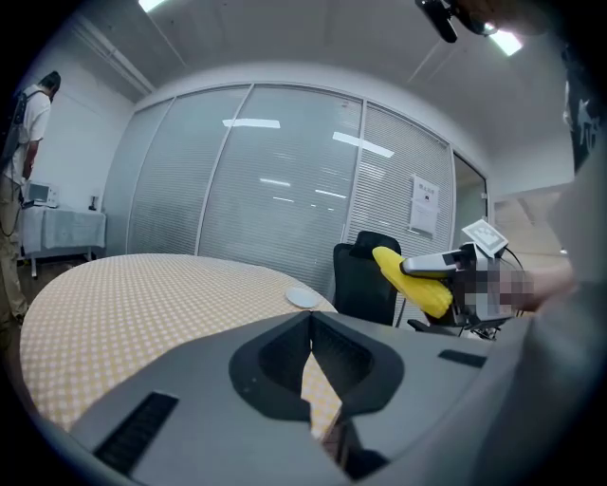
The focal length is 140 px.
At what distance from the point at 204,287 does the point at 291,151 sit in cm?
103.4

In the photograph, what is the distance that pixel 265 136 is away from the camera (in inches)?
37.73

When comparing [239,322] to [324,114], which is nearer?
[239,322]

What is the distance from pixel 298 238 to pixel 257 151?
0.746m

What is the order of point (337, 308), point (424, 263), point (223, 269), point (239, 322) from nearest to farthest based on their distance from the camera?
point (424, 263)
point (239, 322)
point (223, 269)
point (337, 308)

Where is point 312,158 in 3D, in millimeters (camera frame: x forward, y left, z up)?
(979, -51, 632)

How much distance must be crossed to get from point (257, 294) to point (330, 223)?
0.697 m

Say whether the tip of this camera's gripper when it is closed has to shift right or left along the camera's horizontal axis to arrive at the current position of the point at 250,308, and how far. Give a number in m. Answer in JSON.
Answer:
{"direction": "left", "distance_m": 0.176}

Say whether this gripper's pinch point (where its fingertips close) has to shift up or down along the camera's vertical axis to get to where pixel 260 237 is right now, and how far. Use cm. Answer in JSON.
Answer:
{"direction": "up", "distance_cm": 8.7}

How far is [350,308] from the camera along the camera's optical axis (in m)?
0.820

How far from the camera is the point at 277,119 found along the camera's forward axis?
957 millimetres

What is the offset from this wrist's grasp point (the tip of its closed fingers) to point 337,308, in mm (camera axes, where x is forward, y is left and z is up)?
(702, -183, -350)

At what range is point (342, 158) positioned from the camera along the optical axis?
0.987m

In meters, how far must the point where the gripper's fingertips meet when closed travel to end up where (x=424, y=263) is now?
0.160

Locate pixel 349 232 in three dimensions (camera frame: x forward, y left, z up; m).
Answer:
(1.004, -0.316, 0.075)

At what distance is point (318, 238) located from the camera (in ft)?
3.282

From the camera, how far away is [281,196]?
980 mm

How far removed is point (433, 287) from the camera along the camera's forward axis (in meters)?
0.153

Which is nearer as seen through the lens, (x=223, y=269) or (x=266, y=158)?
(x=223, y=269)

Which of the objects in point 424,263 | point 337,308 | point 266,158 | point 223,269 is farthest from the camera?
point 266,158

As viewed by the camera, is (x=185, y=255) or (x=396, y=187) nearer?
(x=185, y=255)

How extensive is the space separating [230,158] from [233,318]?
1130 mm

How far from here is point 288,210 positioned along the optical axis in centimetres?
98.5

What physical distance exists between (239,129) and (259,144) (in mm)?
262

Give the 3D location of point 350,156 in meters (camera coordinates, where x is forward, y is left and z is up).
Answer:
(0.989, -0.348, 0.672)

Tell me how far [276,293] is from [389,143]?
143.8 centimetres

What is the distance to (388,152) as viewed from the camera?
1.002 m
